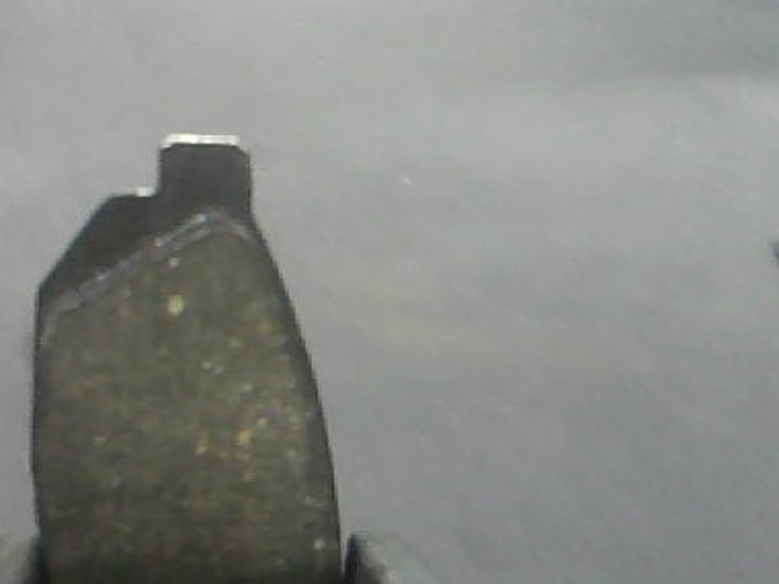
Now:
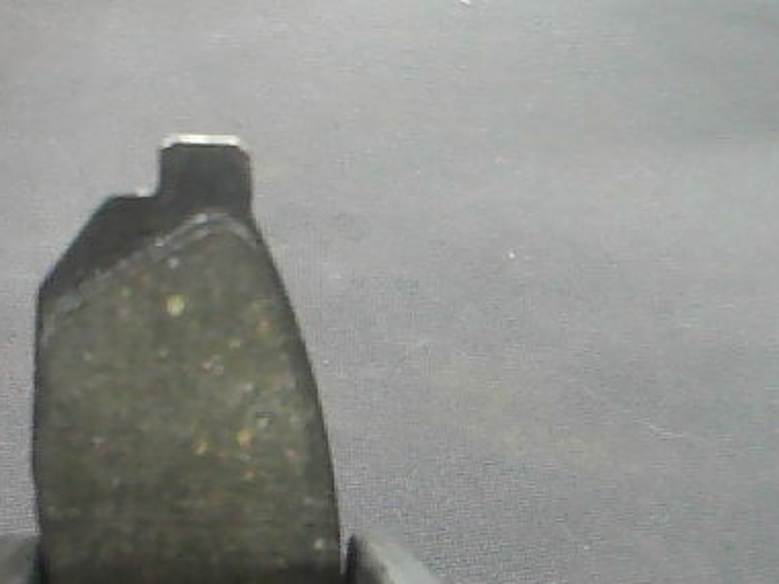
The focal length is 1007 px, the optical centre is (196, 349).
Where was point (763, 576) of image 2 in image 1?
[610, 435]
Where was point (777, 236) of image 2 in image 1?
[652, 162]
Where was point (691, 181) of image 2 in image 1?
[577, 117]
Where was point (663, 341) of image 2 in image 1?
[538, 249]
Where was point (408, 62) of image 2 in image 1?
[323, 15]
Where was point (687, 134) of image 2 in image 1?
[578, 77]
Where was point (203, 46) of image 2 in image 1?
[130, 1]
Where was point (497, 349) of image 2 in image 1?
[388, 257]
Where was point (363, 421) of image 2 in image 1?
hidden
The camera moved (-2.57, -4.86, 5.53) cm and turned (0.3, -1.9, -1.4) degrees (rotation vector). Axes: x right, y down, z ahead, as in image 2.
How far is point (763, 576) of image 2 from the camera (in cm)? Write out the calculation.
Match in image 1: (610, 435)
Lens distortion: small
Without the rotation = (610, 435) rotated by (-0.3, 1.9, 1.4) degrees = (647, 452)
Shift in y = 452 − 576 = -124 px
Pixels from centre = 452 − 349 = 103 px
Depth = (focal length × move down − pixels from centre × move ahead) ÷ shift = (1007 × (-4.86) − 103 × 5.53) ÷ (-124) = (-4894.02 − 569.59) ÷ (-124) = -5463.61 ÷ (-124) = 44.1 cm
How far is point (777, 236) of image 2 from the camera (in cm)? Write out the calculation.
Match in image 1: (652, 162)
Lens distortion: small
Without the rotation = (652, 162) rotated by (-0.3, 1.9, 1.4) degrees = (697, 176)
Shift in x = 697 − 777 = -80 px
Pixels from centre = 697 − 196 = 501 px
Depth = (focal length × move right − pixels from centre × move ahead) ÷ shift = (1007 × (-2.57) − 501 × 5.53) ÷ (-80) = (-2587.99 − 2770.53) ÷ (-80) = -5358.52 ÷ (-80) = 67.0 cm
